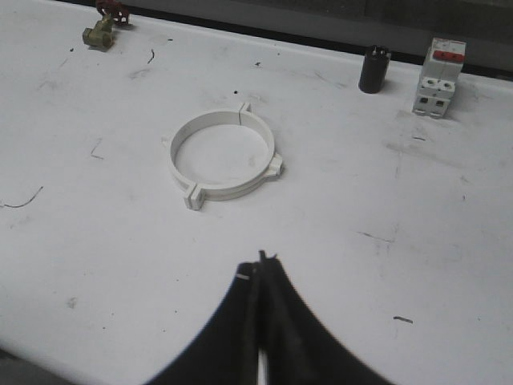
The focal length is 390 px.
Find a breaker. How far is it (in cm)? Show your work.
Pixel: (444, 60)
Edge pixels: (421, 72), (455, 83)
Span in pixels = sqrt((455 - 421)^2 + (83 - 72)^2) = 36 px
Actual span: about 3.8 cm
Depth = focal length * actual span / span in pixels = 390 * 3.8 / 36 = 41.2 cm
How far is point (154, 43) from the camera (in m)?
0.590
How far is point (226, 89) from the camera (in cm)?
52.3
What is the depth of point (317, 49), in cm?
56.2
